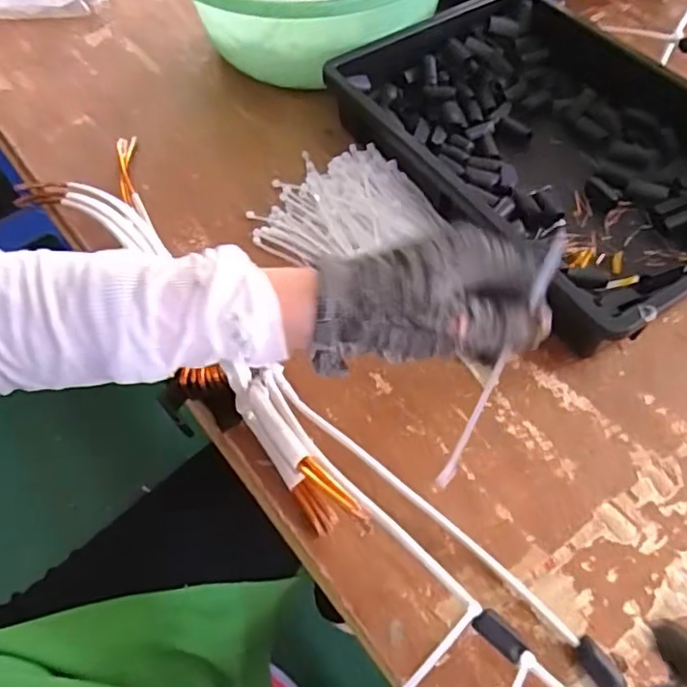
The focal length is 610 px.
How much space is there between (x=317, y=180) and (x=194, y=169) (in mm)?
134

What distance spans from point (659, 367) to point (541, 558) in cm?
17.6

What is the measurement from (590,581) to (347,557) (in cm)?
14.9

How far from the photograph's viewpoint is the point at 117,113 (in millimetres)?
631

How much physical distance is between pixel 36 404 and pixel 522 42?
1.05 metres

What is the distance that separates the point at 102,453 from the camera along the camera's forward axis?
1214 millimetres

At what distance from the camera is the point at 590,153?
56.8cm

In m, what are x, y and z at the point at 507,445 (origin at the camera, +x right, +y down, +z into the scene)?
(0.113, 0.073, 0.427)

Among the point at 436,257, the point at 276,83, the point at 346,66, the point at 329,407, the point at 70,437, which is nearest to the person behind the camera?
the point at 436,257

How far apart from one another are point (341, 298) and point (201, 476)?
32.3 centimetres

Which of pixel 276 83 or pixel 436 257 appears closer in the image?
pixel 436 257

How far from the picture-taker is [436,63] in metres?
0.60

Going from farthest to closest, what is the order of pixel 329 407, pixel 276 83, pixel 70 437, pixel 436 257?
pixel 70 437 → pixel 276 83 → pixel 329 407 → pixel 436 257

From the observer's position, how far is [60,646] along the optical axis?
431 millimetres

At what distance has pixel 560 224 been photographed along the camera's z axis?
20.72 inches

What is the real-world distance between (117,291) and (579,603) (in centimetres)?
32.1

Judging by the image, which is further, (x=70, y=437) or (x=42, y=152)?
(x=70, y=437)

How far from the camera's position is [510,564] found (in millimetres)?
384

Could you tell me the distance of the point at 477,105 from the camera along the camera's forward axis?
610 mm

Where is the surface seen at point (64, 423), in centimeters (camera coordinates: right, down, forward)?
(-56.6, 16.4, 119.0)

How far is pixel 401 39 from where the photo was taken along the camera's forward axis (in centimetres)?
60.6

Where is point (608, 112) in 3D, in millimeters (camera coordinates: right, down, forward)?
(241, -210, 575)

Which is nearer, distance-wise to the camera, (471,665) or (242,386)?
(471,665)
